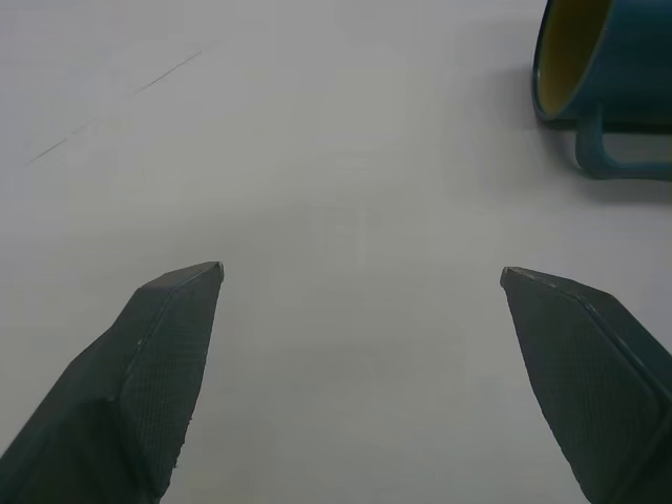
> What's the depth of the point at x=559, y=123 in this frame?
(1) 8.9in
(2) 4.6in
1
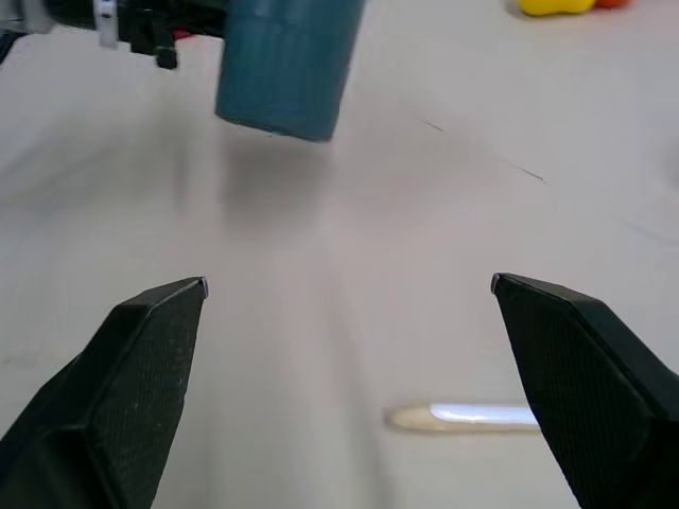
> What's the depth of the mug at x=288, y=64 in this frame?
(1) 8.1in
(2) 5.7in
1
